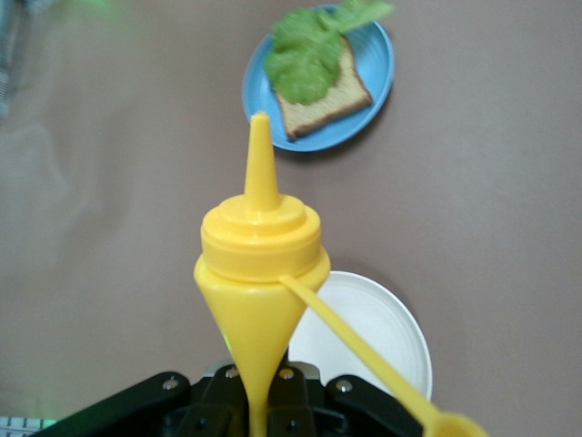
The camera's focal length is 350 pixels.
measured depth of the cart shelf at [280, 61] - Not in the image.
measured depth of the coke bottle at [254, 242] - No coke bottle in view.
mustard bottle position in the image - [259, 264]
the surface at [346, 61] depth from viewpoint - 432 mm.
